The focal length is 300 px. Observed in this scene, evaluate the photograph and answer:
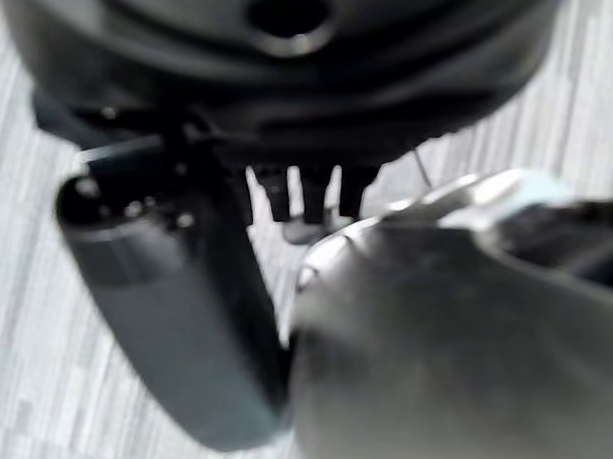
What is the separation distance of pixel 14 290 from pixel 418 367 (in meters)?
0.786

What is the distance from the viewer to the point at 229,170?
69 mm

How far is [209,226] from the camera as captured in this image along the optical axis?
5.5cm

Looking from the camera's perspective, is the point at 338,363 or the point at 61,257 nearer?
the point at 338,363

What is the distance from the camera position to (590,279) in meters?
0.088

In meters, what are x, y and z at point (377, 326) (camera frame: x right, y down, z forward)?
(0.024, 0.033, 0.101)

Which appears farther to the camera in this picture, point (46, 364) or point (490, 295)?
point (46, 364)

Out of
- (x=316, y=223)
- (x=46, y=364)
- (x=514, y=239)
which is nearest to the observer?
(x=514, y=239)

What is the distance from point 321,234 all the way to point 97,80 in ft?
0.558

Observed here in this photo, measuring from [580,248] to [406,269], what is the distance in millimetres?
53

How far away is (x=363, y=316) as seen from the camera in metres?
0.106

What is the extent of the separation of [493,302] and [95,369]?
27.49 inches

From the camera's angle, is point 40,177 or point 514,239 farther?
point 40,177

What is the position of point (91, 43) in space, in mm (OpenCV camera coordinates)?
(-32, -28, 45)

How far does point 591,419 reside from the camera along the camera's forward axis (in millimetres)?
67

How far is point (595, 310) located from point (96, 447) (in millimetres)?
776

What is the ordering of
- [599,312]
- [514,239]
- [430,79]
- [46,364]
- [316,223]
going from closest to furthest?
1. [430,79]
2. [599,312]
3. [514,239]
4. [316,223]
5. [46,364]

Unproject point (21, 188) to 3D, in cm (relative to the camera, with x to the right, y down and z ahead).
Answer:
(-55.2, -8.0, 58.7)

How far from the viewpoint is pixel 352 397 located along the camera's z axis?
88 millimetres

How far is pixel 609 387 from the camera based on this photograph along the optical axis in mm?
69

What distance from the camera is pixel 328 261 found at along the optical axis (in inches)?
5.82

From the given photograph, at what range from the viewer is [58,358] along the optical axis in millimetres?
573

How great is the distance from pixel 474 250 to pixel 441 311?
0.031 m
